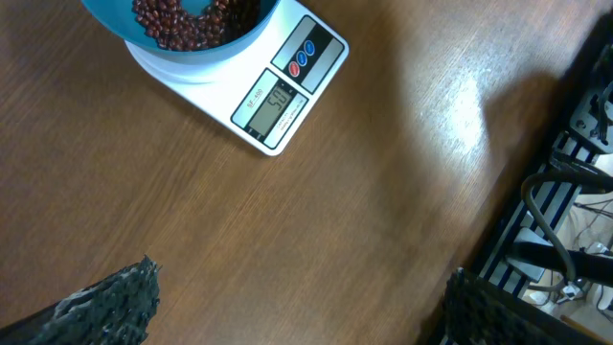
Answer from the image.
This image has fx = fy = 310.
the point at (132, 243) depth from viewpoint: 317 millimetres
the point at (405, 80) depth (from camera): 366 millimetres
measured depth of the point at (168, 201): 324 millimetres
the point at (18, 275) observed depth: 302 millimetres
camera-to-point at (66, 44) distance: 318 millimetres
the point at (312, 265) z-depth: 341 millimetres
